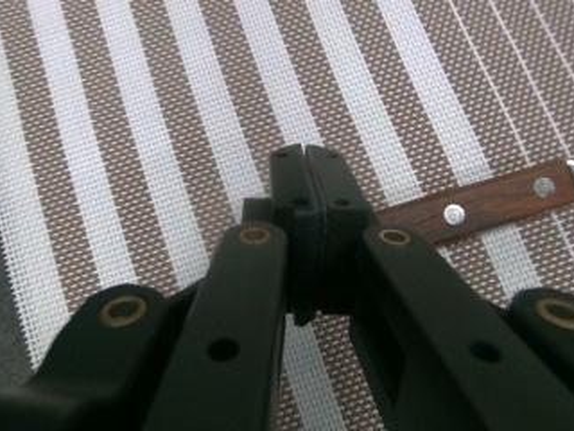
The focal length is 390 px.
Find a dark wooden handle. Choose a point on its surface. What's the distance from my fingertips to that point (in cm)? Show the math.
Where the fingertips would meet: at (293, 198), depth ~ 10.8 cm
Dark wooden handle: at (499, 202), depth ~ 10.3 cm
Forward = object depth - fingertip depth = 10.3 - 10.8 = -0.5 cm
Right of the fingertips ~ 5.5 cm
Down from the fingertips ~ 0.1 cm
Distance = sqrt(forward**2 + right**2 + down**2) = sqrt((-0.5)**2 + 5.5**2 + 0.1**2) = 5.5 cm
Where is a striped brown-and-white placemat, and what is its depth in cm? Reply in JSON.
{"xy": [142, 96], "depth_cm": 12.2}
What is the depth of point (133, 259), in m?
0.113
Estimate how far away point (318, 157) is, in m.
0.101
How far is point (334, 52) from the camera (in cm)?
12.3
